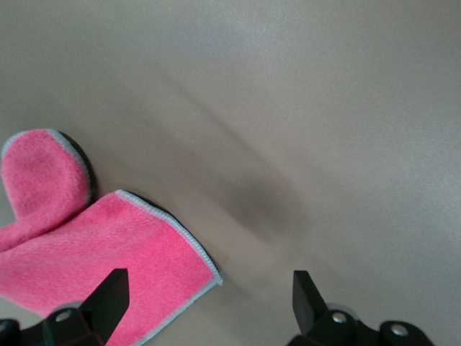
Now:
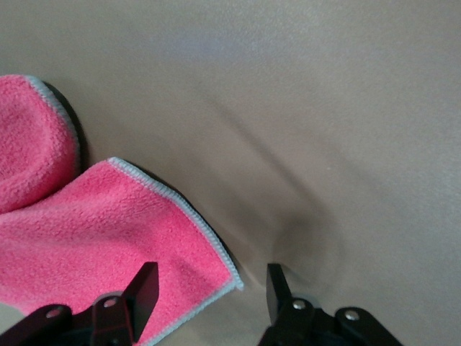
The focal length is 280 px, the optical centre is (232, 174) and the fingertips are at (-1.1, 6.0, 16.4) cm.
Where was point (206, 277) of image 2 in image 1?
[194, 277]
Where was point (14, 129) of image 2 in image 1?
[38, 170]
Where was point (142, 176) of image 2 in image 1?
[143, 204]
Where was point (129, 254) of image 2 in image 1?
[132, 263]
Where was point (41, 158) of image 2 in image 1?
[62, 193]
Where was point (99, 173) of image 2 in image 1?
[108, 202]
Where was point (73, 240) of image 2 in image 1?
[91, 255]
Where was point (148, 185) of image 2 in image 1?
[148, 211]
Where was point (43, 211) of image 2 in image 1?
[68, 234]
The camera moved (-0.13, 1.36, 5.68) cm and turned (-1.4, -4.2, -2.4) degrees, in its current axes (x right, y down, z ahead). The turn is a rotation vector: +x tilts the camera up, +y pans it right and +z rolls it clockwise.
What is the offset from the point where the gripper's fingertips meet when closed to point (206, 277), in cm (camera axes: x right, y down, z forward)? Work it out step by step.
Match in image 1: (194, 277)
Lens distortion: small, but the parallax is too slight for a reliable depth
Estimated depth ≈ 16.7 cm
Right of the camera = (x − centre x) × depth / focal length = (206 − 232) × 16.7 / 280 = -1.6 cm
Down from the camera = (y − centre y) × depth / focal length = (277 − 174) × 16.7 / 280 = 6.1 cm
Offset = (right, down, depth) − fingertips = (-1.6, 6.1, 16.7) − (-1.1, 6.0, 16.4) = (-0.5, 0.1, 0.3) cm
If I closed now, would that point be between the fingertips? yes
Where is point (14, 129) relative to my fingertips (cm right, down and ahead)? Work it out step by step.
Match in image 1: (38, 170)
Lens distortion: small
Corrected for the turn = (38, 170) rotated by (1.4, 4.2, 2.4) degrees = (67, 156)
Disparity in x = 67 − 14 = 53 px
Pixels from centre = 67 − 232 = -165 px
Depth = (focal length × move right − pixels from centre × move ahead) / disparity = (280 × (-0.13) − (-165) × 5.68) / 53 = (-36.4 − (-937.2)) / 53 = 900.8 / 53 = 17.0 cm
Right of the camera ≈ -13.4 cm
Down from the camera ≈ -2.8 cm
Offset = (right, down, depth) − fingertips = (-13.4, -2.8, 17.0) − (-1.1, 6.0, 16.4) = (-12.3, -8.8, 0.6) cm
If I closed now, would that point be between the fingertips? no
